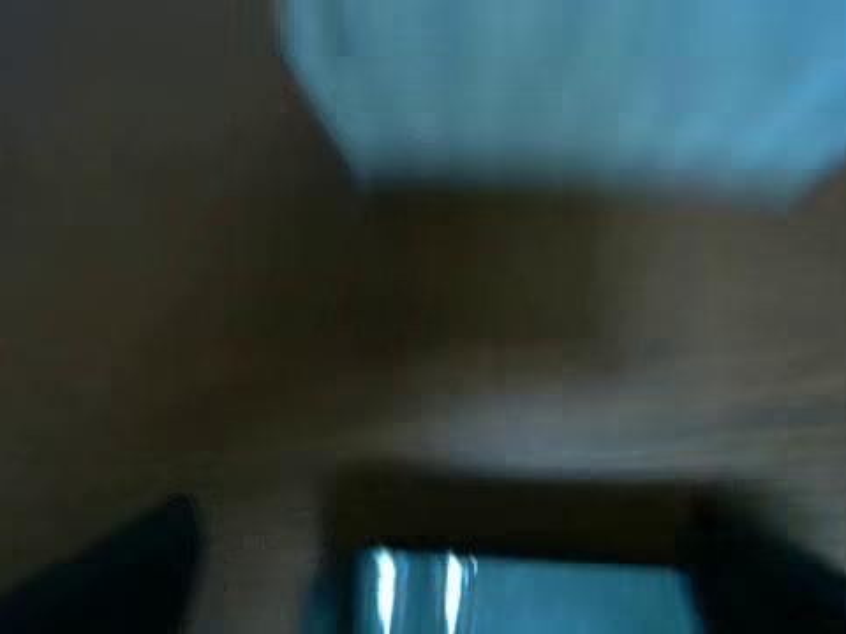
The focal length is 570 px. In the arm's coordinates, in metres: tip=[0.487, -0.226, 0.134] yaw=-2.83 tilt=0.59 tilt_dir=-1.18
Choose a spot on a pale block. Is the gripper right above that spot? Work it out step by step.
Pale block: at (626, 80)
Going straight down, the gripper lands at: (461, 449)
Offset right in the image ≈ 0.052 m
Offset up in the image ≈ 0.125 m
Image right, in the arm's axes = (cos(yaw), sin(yaw)) = (cos(-2.83), sin(-2.83)) = (-0.952, -0.307)
Image up, in the arm's axes = (-sin(yaw), cos(yaw)) = (0.307, -0.952)
Move = offset right · image right + offset up · image up = 0.052 · (-0.952, -0.307) + 0.125 · (0.307, -0.952) = (-0.011, -0.135) m
New position = tip + move = (0.487, -0.226) + (-0.011, -0.135) = (0.476, -0.361) m
Distance to move = √((-0.011)² + (-0.135)²) = 0.135 m
Lined up (within 0.02 m)? 0.135 ≥ 0.02, so no
